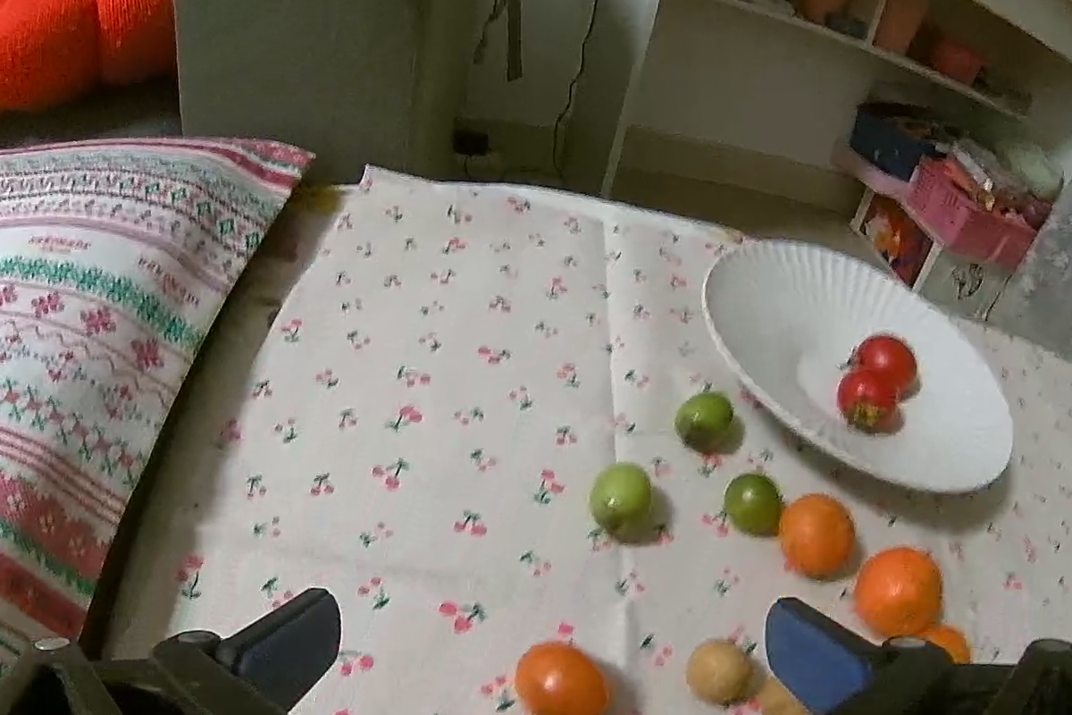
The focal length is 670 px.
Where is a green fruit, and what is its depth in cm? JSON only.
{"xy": [749, 502], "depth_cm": 29.4}
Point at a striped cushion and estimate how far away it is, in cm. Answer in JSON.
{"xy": [39, 296], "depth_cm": 22.7}
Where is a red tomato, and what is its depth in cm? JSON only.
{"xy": [864, 393], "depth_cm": 34.1}
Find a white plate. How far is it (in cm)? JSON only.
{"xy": [789, 308], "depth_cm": 40.2}
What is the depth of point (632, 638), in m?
0.257
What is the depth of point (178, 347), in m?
0.270
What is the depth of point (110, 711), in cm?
6.5
